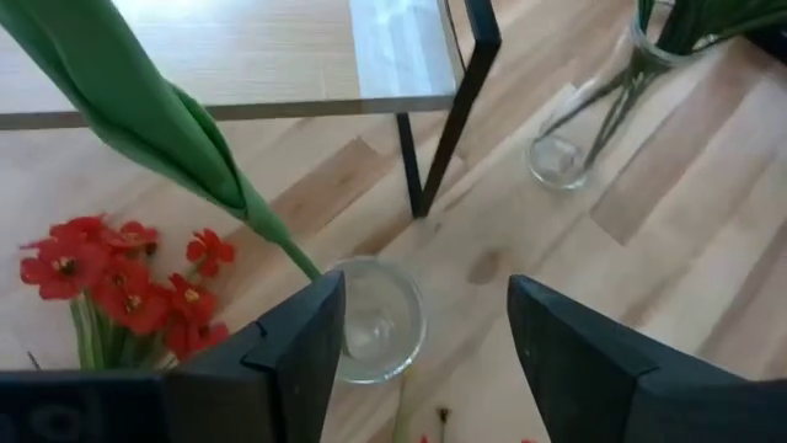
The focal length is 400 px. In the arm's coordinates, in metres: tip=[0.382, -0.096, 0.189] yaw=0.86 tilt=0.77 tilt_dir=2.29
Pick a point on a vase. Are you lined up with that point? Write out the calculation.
Vase: at (637, 59)
Where the gripper would land, going straight down: (374, 356)
Offset right in the picture ≈ 0.136 m
Offset up in the picture ≈ 0.153 m
Picture right, in the arm's axes = (cos(yaw), sin(yaw)) = (cos(0.86), sin(0.86)) = (0.652, 0.758)
Picture up, in the arm's axes = (-sin(yaw), cos(yaw)) = (-0.758, 0.652)
Move = offset right × picture right + offset up × picture up = 0.136 × (0.652, 0.758) + 0.153 × (-0.758, 0.652) = (-0.027, 0.203) m
Target = tip + move = (0.382, -0.096) + (-0.027, 0.203) = (0.355, 0.107) m
Distance to move = √((-0.027)² + 0.203²) = 0.205 m
Lined up (within 0.02 m)? 0.205 ≥ 0.02, so no
